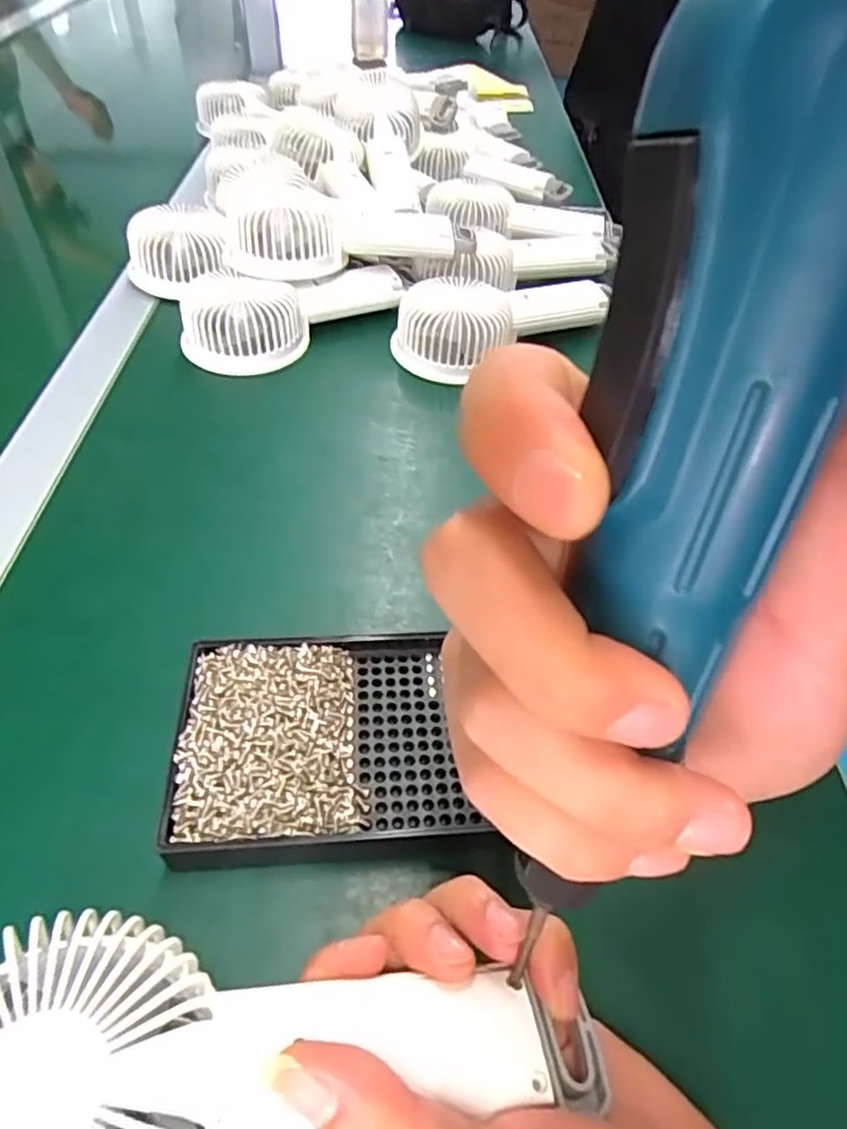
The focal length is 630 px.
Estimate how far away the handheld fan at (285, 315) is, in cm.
46.8
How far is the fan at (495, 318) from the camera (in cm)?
48.2
